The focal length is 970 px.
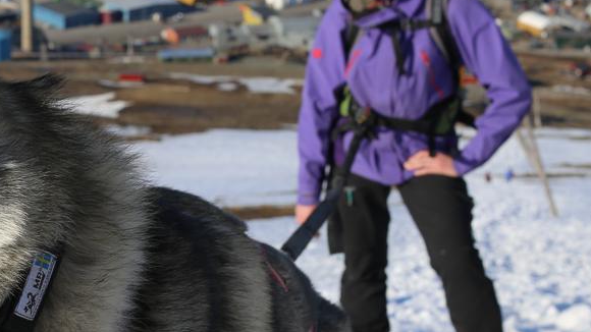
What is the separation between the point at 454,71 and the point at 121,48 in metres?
74.4

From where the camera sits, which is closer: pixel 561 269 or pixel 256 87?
pixel 561 269

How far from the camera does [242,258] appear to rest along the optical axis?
3446 millimetres

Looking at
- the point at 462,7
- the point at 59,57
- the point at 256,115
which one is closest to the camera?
the point at 462,7

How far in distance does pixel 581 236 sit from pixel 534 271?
155 inches

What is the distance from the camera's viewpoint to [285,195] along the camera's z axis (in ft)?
74.9

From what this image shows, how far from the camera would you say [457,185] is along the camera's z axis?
19.5 feet

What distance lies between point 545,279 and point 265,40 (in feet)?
229

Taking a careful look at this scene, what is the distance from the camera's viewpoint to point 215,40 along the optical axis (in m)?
77.4

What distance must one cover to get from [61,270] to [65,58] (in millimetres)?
67228

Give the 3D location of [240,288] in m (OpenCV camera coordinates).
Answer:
(-0.19, 0.42, 3.33)

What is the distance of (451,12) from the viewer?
18.7 ft

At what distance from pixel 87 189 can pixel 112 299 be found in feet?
1.15

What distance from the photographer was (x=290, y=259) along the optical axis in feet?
13.6

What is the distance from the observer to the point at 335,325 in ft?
13.1

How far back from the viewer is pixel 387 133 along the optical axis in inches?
234

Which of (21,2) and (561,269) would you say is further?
(21,2)

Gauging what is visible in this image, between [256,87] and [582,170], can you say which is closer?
[582,170]

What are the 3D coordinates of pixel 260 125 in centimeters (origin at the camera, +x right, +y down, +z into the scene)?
(-132, -147, 3617)

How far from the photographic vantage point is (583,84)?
63277 mm

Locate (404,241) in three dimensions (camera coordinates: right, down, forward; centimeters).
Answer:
(167, 120, 1562)

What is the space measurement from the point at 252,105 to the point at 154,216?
38.1 metres

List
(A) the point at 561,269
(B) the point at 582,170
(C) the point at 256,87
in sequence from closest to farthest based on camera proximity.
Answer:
(A) the point at 561,269, (B) the point at 582,170, (C) the point at 256,87
